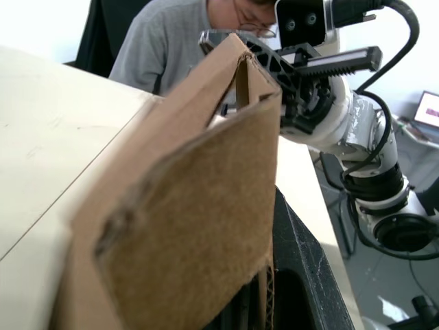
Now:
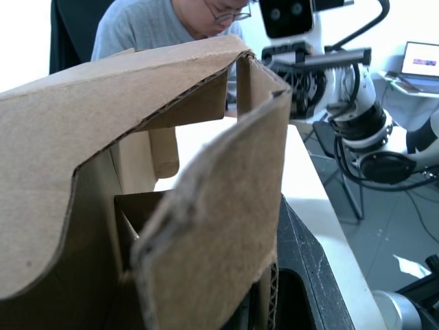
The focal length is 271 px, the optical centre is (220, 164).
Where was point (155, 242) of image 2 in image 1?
on the gripper
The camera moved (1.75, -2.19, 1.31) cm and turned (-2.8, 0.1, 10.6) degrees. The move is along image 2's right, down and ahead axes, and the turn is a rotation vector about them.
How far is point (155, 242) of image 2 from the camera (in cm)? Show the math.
Match in image 1: it moves with the camera, so can't triangulate
Estimated depth ~ 7.1 cm
